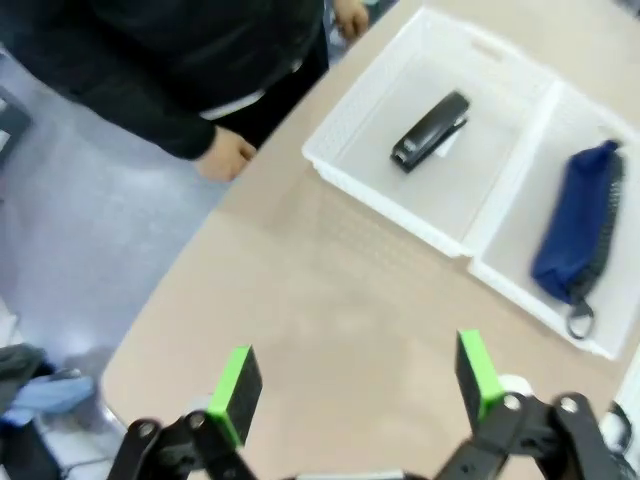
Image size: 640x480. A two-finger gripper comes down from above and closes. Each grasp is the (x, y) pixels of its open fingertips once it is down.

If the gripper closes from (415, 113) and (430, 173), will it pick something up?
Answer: Yes

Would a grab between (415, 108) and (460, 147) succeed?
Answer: Yes

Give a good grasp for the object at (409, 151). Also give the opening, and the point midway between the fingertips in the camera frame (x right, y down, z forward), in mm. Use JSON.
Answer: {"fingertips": [[412, 117], [450, 151]], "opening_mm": 67, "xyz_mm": [140, -141, 430]}

